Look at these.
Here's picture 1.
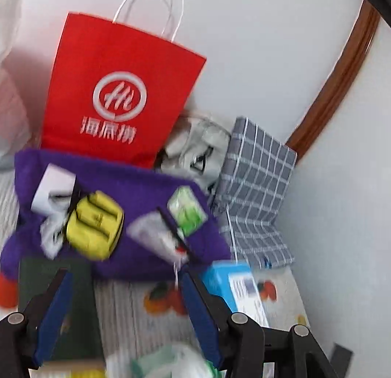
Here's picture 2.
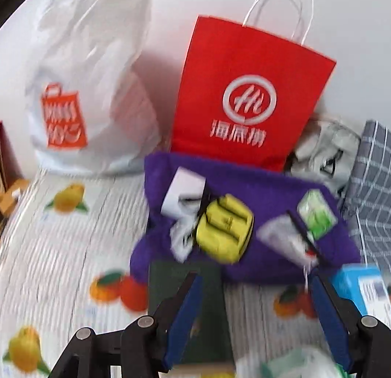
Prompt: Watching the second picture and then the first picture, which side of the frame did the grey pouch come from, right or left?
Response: right

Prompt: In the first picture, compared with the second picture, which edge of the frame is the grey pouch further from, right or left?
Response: right

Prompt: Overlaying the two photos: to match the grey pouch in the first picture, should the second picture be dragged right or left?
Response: left

